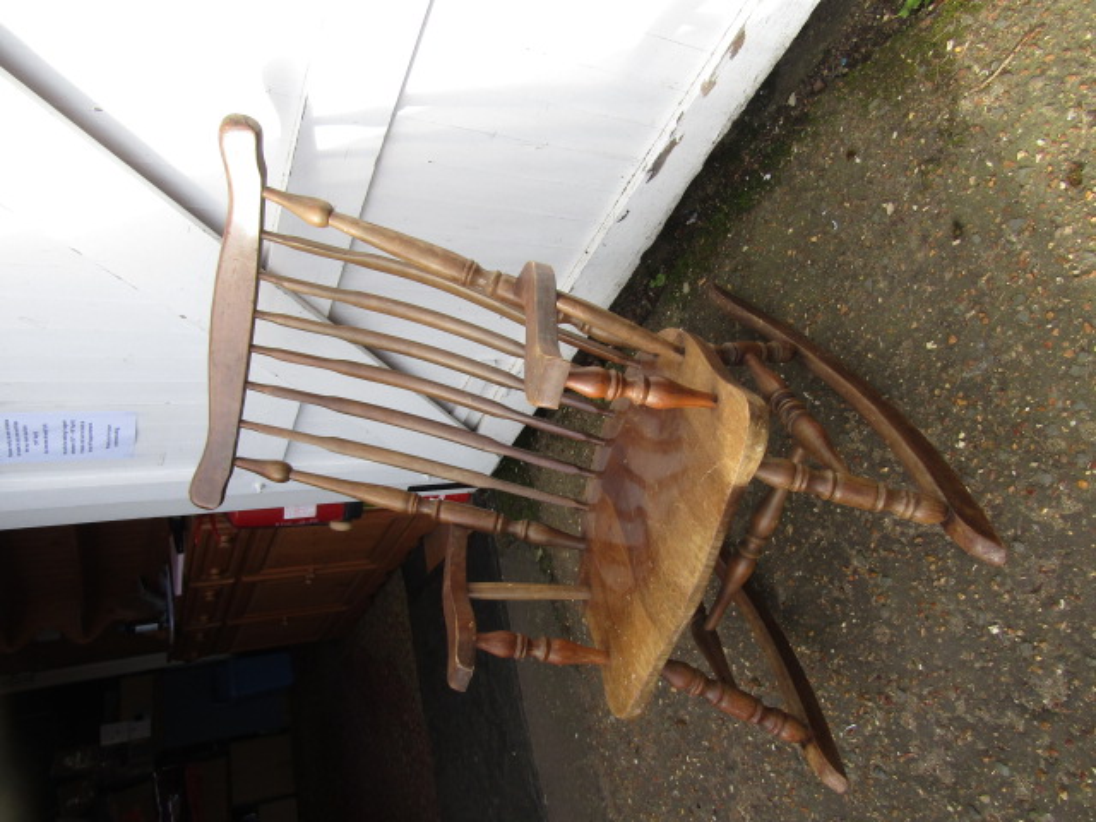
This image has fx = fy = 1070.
Measured from the camera, the closer of the wooden cabinet near (283, 579) and the surface at (117, 192) is the surface at (117, 192).
The wooden cabinet near (283, 579) and the surface at (117, 192) sit about 1.63 meters from each other.
The z-distance from the camera to the surface at (127, 398) is 1.62 meters.
Straight-line distance, the surface at (127, 398) to the surface at (555, 704): 1.15 meters.
Relative to the camera, the surface at (555, 704) sits at a depth of 2.31 meters.
The camera's distance to the surface at (995, 297) comes out to 1.28 meters.
